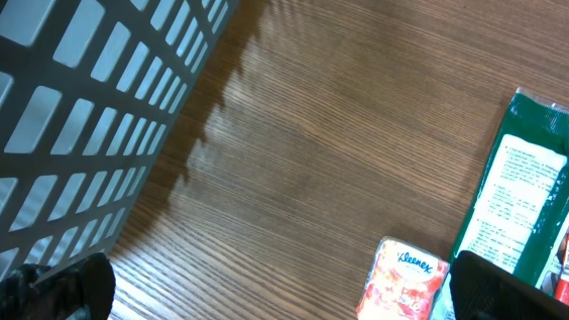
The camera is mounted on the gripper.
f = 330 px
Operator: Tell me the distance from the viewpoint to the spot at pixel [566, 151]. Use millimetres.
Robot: About 278 mm
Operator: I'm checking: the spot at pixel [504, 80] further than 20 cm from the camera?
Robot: Yes
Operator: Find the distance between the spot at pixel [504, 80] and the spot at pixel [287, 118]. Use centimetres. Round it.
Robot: About 20 cm
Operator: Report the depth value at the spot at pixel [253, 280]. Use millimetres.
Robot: About 298 mm
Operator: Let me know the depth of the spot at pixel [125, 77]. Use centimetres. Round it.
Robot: About 17 cm
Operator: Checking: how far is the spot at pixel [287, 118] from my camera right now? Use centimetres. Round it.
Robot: About 30 cm
